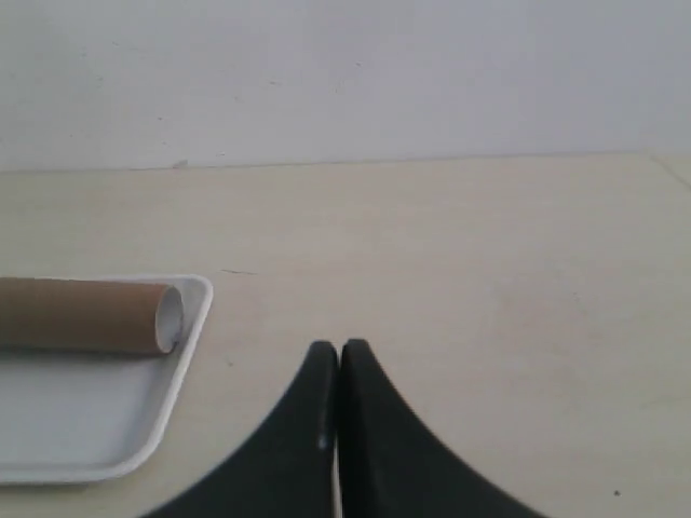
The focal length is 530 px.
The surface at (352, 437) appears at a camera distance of 8.7 centimetres.
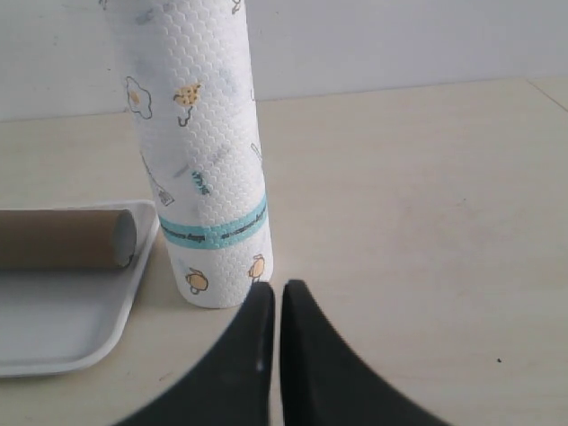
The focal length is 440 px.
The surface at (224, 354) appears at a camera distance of 8.1 centimetres.
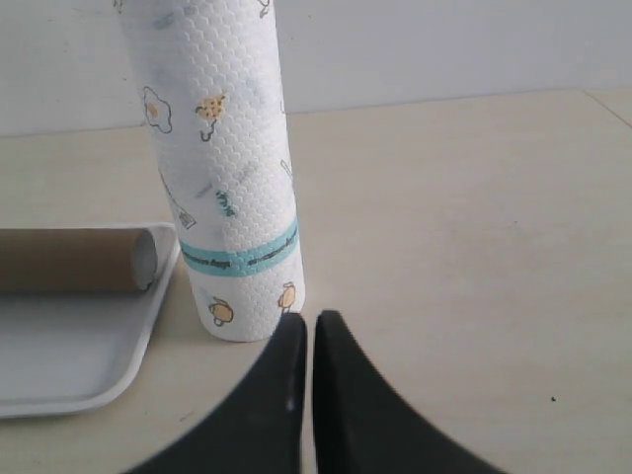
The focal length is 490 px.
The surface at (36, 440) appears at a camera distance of 29.9 centimetres.
